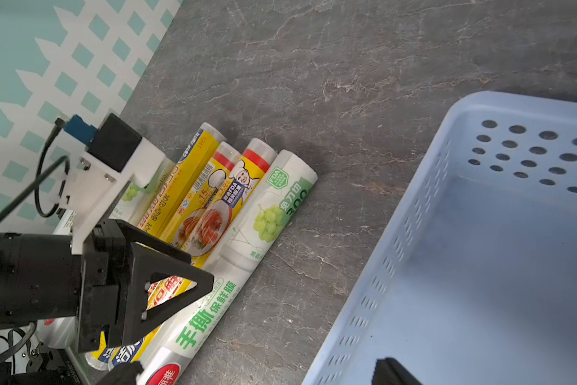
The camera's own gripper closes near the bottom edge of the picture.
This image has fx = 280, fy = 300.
Measured sideways from the fingers, the position of the basket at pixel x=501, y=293 is 187 mm to the right.
Only counting the approach direction, the basket is forward of the fingertip plane by 104 mm.
